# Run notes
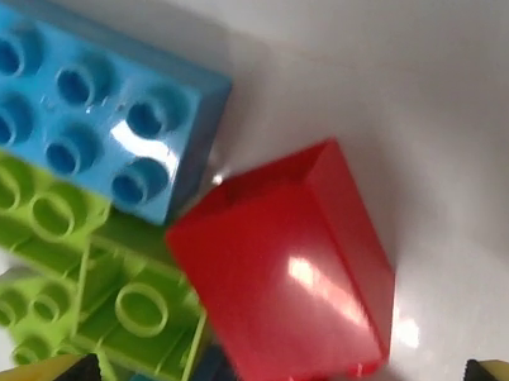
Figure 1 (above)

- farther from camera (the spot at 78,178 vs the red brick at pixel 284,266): spot at 78,178
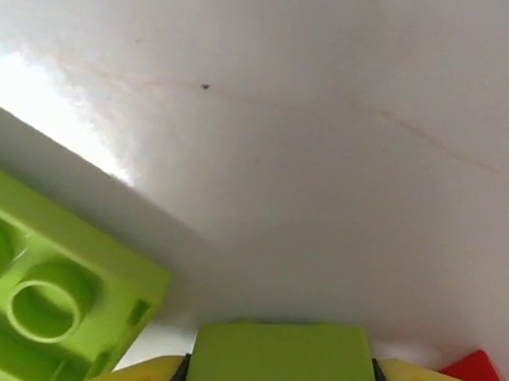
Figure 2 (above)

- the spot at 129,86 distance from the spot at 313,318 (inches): 2.2
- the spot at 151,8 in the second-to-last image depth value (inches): 4.5
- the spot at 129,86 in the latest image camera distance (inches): 3.3
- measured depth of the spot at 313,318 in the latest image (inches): 3.9
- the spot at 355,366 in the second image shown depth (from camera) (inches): 3.4
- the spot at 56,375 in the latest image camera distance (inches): 3.7
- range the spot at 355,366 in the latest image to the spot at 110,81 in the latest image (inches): 2.5
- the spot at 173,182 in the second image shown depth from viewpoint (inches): 3.6
